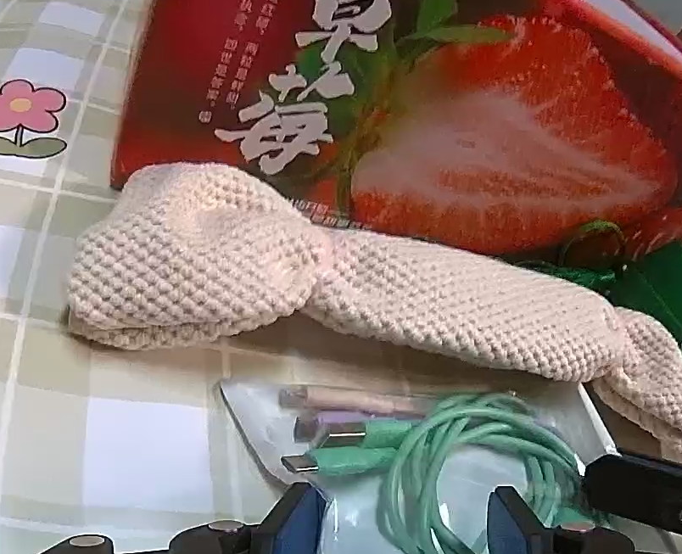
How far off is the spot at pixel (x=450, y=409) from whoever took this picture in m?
0.198 meters
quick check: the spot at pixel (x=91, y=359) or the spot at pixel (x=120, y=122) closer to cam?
The spot at pixel (x=91, y=359)
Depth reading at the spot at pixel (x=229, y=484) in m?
0.165 meters
